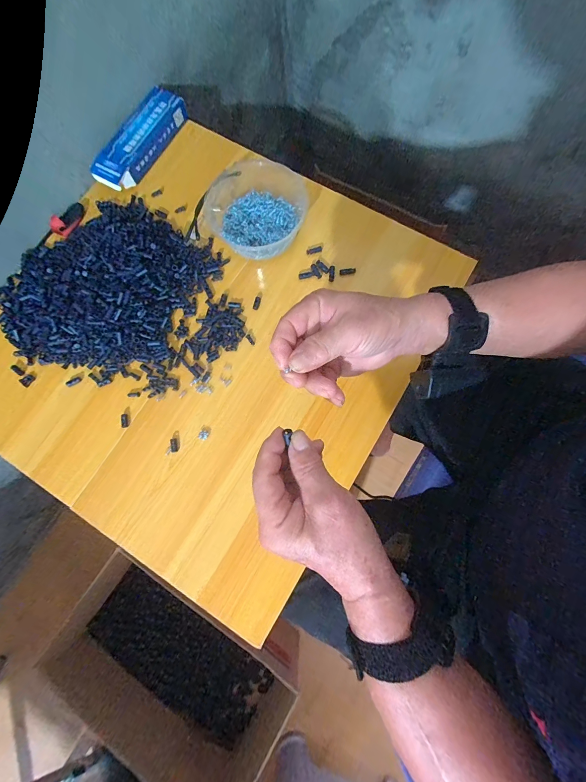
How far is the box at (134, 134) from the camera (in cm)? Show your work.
Edge pixels: (176, 95), (104, 185)
Actual span across the view ≈ 17.8 cm
Apparent span = √((176 - 104)² + (185 - 95)²) = 115 px
Focal length ≈ 320 px
Distance = focal length × actual span / apparent span = 320 × 17.8 / 115 = 49.5 cm
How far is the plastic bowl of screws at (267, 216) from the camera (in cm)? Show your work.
Edge pixels: (282, 165), (233, 250)
Actual span across the view ≈ 14.5 cm
Apparent span = √((282 - 233)² + (250 - 165)²) = 98 px
Distance = focal length × actual span / apparent span = 320 × 14.5 / 98 = 47.3 cm
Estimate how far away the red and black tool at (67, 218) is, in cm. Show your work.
Edge pixels: (51, 233), (82, 204)
Actual span across the view ≈ 6.3 cm
Apparent span = √((82 - 51)² + (233 - 204)²) = 42 px
Distance = focal length × actual span / apparent span = 320 × 6.3 / 42 = 48.0 cm
